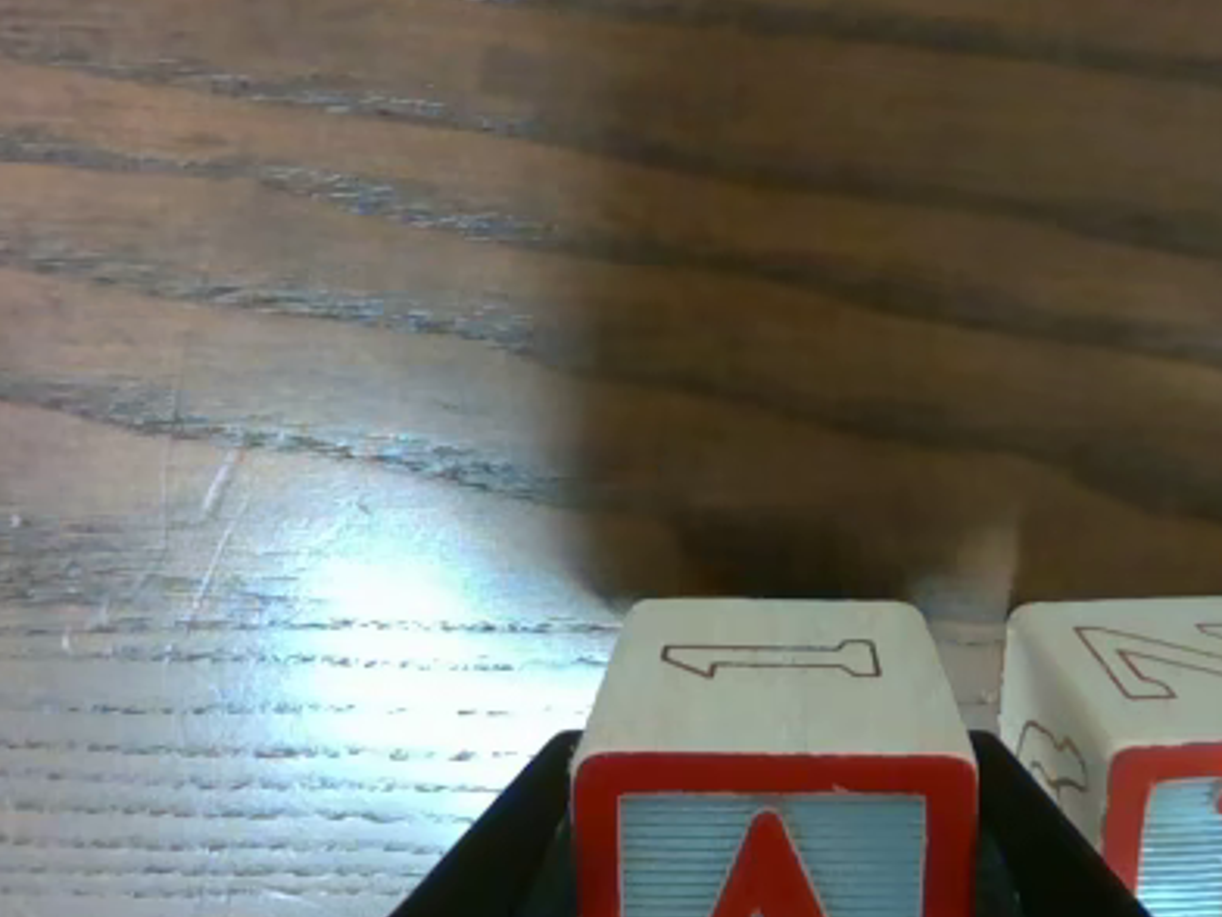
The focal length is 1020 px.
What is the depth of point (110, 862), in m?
0.12
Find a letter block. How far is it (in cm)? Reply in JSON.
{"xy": [1217, 753], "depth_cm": 8.8}
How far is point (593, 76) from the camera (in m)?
0.10
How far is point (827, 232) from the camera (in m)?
0.10
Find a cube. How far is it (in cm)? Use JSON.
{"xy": [774, 775], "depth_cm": 7.2}
